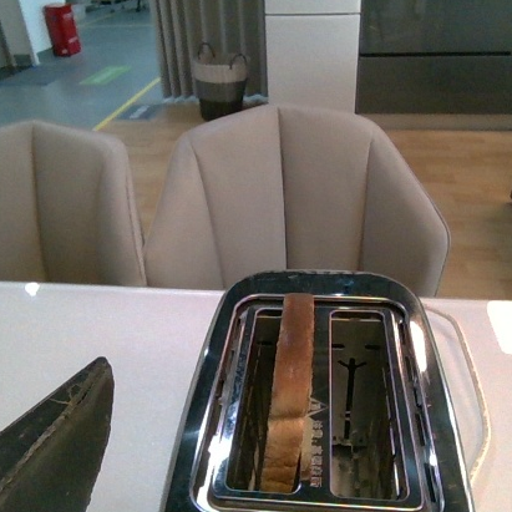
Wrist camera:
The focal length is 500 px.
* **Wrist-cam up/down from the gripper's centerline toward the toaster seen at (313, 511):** down
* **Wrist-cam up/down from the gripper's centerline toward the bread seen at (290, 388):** down
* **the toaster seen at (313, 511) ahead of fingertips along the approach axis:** 6.5 centimetres
